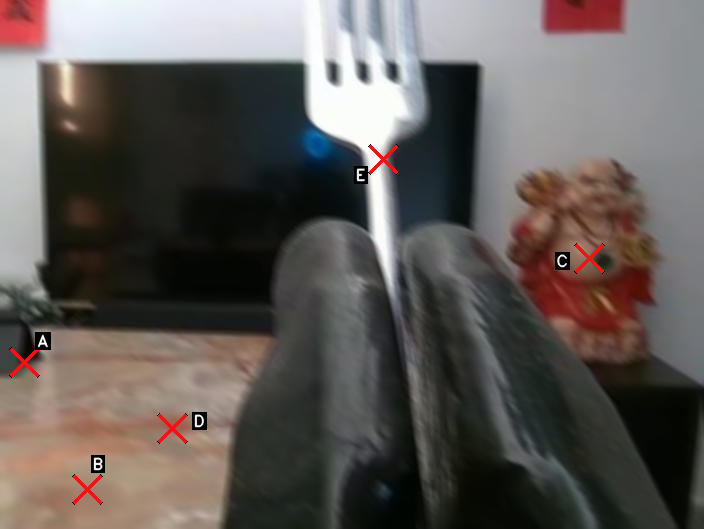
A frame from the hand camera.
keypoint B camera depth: 50 centimetres
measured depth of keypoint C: 144 centimetres
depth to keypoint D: 61 centimetres
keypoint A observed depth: 80 centimetres
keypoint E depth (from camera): 11 centimetres
